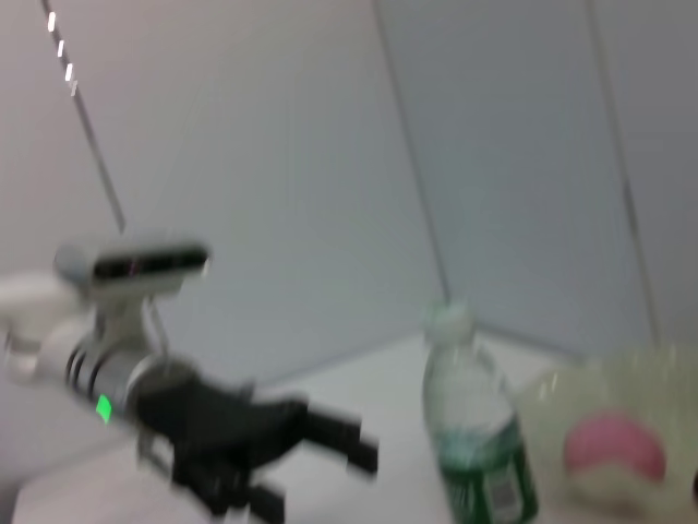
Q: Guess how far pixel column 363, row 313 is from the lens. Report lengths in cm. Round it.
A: 94 centimeters
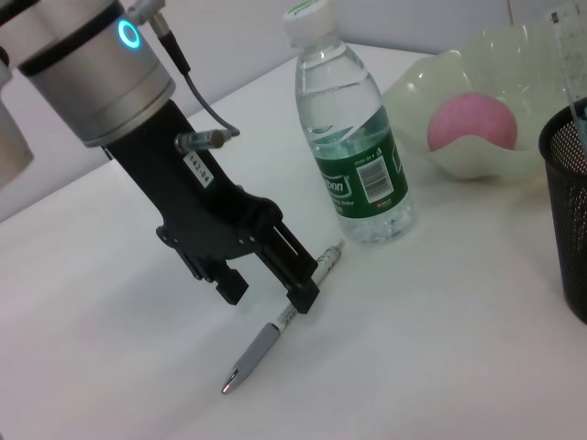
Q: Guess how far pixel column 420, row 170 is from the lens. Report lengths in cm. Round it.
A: 50 centimeters
